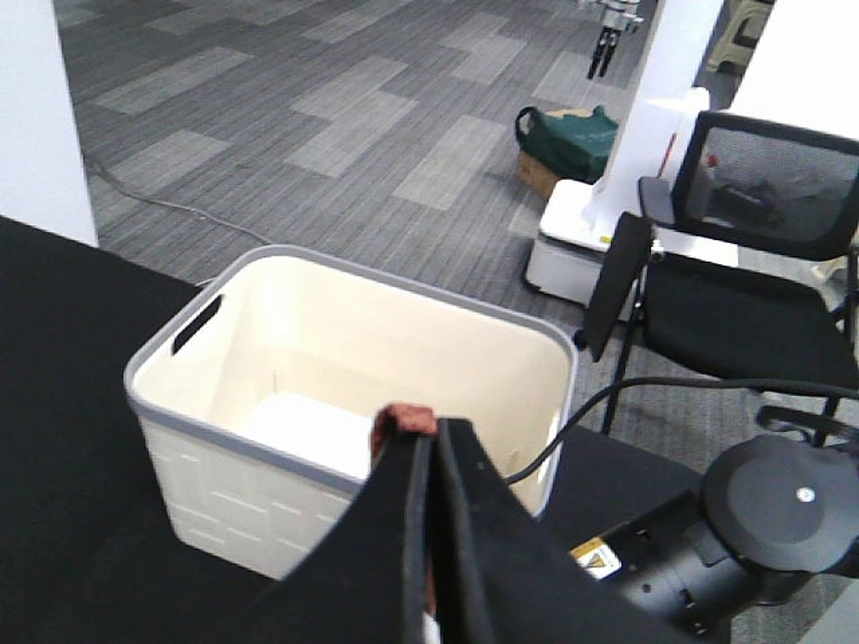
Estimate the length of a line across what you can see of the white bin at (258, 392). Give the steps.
Physical size: about 35.5 cm
Edge pixels: (154, 464), (501, 309)
Size in pixels = sqrt((501 - 154)^2 + (464 - 309)^2) = 380 px
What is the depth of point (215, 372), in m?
0.696
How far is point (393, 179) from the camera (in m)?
2.863
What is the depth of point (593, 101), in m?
3.834
